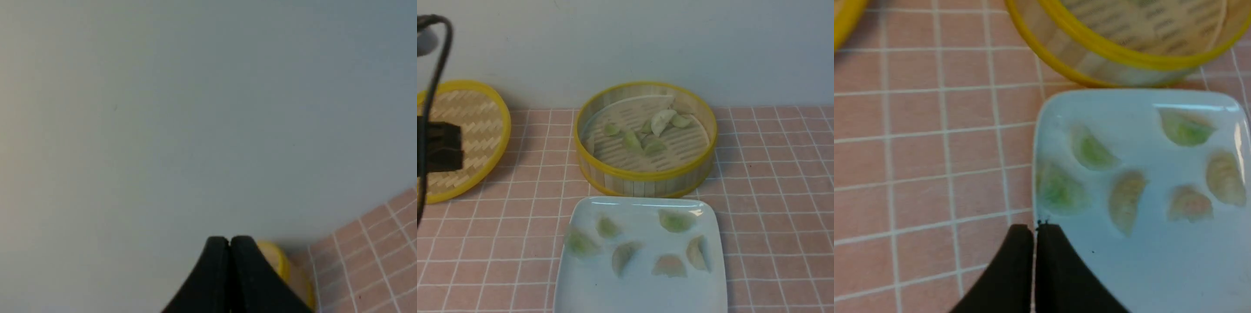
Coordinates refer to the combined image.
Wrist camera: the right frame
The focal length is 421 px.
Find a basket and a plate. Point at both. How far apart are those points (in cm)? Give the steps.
Basket: pixel (1099, 60), depth ≈ 37.1 cm
Plate: pixel (1170, 267), depth ≈ 39.6 cm
Offset in the image plane ≈ 20.0 cm
Depth offset = 39.6 − 37.1 = 2.5 cm
Total distance = √(offset in the image plane² + depth offset²) = √(20.0² + 2.5²) = 20.2 cm
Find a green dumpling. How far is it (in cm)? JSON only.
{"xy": [1059, 192], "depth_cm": 35.7}
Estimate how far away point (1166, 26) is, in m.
0.440
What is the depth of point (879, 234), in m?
0.336
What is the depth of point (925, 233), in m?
0.346
